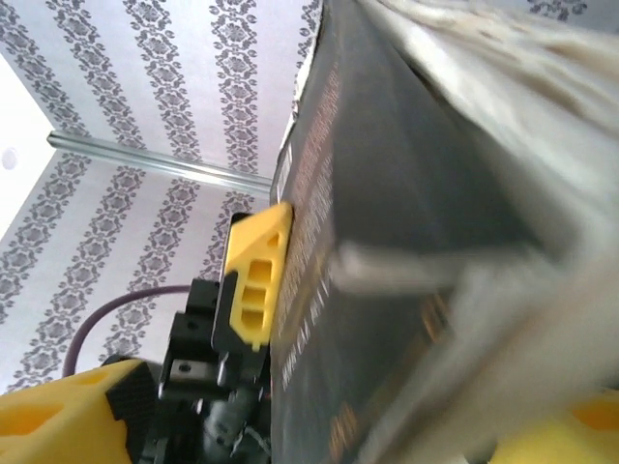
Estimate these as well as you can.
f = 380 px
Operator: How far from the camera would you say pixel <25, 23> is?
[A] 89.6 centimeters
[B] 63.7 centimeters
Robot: B
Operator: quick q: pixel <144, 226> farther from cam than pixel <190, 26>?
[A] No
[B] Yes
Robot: B
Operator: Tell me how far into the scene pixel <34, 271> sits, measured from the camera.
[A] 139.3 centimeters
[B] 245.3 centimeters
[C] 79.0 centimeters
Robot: C
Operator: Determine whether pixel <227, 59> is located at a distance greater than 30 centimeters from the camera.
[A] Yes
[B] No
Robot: A
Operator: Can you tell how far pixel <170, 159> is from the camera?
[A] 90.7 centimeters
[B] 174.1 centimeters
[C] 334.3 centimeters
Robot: A
